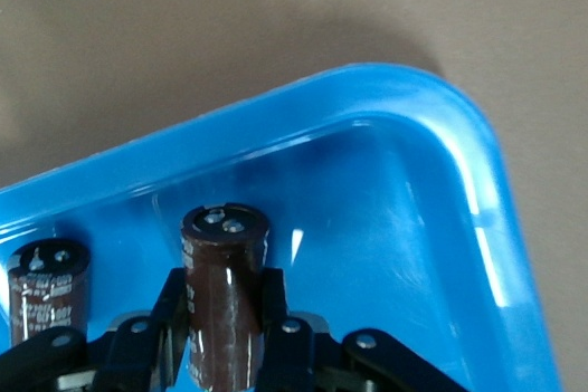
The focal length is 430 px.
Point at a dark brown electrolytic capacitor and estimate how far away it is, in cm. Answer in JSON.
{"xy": [226, 294], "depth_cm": 13.9}
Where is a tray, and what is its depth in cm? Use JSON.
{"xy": [427, 198], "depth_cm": 14.3}
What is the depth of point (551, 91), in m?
0.14
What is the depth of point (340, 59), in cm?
14.5
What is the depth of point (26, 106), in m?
0.17
